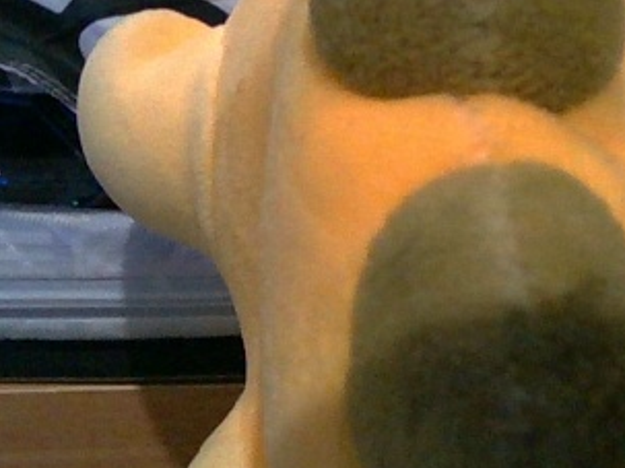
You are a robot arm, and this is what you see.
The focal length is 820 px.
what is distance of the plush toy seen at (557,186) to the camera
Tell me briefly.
Roughly 0.06 meters.
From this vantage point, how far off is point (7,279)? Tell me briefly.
The camera is 0.26 meters from point (7,279).
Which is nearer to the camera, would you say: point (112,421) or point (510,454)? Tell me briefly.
Pretty sure it's point (510,454).
